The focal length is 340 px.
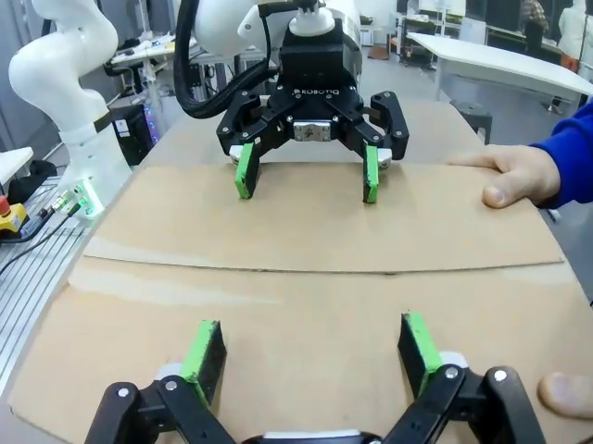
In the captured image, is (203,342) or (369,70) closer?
(203,342)

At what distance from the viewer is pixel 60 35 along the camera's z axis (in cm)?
40.6

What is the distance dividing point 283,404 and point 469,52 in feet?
5.451

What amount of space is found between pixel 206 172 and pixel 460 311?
0.740ft

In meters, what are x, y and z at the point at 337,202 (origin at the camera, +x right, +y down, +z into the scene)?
(0.029, -0.021, 0.243)

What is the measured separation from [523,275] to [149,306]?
21.0 cm

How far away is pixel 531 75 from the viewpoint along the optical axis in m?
1.099

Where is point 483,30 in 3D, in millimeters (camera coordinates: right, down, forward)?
(2584, -2799, 3579)

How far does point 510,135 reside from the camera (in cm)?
258.9

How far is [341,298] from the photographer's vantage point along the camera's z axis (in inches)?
6.38

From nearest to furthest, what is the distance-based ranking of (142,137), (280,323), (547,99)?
(280,323) → (142,137) → (547,99)

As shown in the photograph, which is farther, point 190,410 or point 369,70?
point 369,70

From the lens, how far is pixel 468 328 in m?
0.144

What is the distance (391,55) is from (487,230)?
198.05 inches

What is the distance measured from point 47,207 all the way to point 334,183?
2.490ft

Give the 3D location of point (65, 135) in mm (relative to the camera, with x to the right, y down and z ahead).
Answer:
(-437, -180, 509)

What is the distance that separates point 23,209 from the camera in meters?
0.617

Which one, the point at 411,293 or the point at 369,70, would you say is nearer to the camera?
the point at 411,293

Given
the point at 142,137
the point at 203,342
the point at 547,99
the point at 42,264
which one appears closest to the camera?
the point at 203,342

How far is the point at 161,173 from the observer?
28.0cm

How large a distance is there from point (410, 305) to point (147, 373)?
0.423ft

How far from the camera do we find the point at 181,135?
581 mm

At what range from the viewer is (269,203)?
24.4 centimetres
